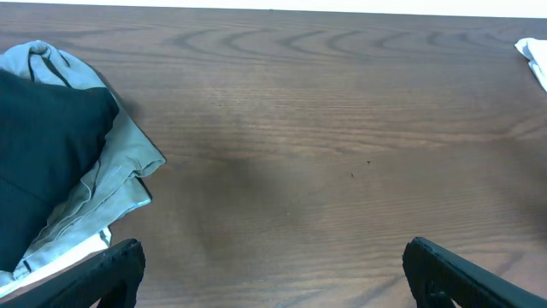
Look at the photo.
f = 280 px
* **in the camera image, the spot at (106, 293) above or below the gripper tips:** below
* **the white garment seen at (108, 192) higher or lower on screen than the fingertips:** higher
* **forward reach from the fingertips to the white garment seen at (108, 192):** 200 mm
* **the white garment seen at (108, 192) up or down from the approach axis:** down
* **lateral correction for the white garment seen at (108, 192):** left
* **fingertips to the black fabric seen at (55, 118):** 279 mm
